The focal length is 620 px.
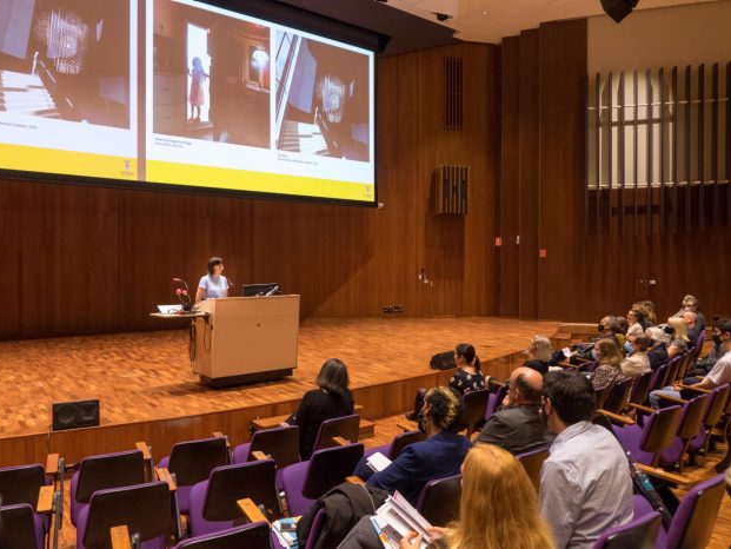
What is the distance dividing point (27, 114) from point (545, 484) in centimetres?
588

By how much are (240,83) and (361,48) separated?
2348 millimetres

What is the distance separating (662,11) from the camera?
34.1 feet

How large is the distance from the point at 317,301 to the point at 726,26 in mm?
8057

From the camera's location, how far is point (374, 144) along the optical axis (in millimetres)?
9378

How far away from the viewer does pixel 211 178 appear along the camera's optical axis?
717 centimetres

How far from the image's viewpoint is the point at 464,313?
11739 millimetres

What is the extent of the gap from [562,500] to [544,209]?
9714mm

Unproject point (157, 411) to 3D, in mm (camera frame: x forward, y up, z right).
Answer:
(4386, -974, -1480)

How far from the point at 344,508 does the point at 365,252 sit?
30.7 feet

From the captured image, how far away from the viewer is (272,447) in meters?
3.30

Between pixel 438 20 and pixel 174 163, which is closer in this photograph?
pixel 174 163

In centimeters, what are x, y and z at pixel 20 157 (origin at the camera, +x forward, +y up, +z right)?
(581, 111, -325)

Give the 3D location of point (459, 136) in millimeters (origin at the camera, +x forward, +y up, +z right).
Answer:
(11714, 2605, 1772)

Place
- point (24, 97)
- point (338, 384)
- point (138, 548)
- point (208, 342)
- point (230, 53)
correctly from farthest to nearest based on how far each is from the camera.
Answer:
point (230, 53) > point (24, 97) > point (208, 342) > point (338, 384) > point (138, 548)

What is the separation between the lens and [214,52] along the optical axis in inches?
292

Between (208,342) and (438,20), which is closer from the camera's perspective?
(208,342)

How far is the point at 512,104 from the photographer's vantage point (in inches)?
456

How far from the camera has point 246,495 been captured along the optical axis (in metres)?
2.58

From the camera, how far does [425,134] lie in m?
11.5

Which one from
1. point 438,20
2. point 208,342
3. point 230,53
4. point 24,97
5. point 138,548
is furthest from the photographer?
point 438,20

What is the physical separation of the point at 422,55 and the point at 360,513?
427 inches

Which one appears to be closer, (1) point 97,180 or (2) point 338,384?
(2) point 338,384
